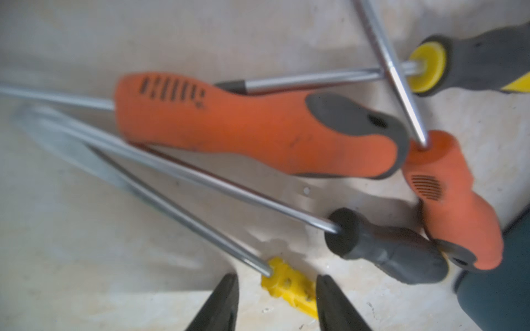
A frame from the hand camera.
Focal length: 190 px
how much do i slide the jaws over and up or down so they're lined up on the black-handled screwdriver at x=387, y=251
In cm, please. Answer in JSON. Count left and down as positive.
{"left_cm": -5.4, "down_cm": -1.9}
How far apart are the jaw tips and the small yellow screwdriver at x=289, y=286, in cm? Answer in JSON.
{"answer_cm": 1.0}
I need to point straight at the big orange screwdriver at x=258, y=126. How much left/right, how much up/down, in cm? Answer in JSON. Positive means left and down.
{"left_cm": 0.3, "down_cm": -7.6}
